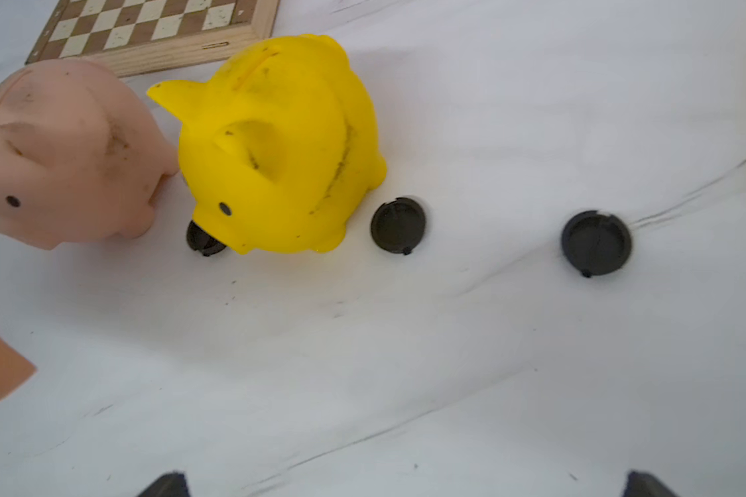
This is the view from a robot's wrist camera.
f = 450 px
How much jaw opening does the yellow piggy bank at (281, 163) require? 0.103 m
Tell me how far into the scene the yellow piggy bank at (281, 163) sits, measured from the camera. 0.207 m
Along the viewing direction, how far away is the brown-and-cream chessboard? 0.397 m
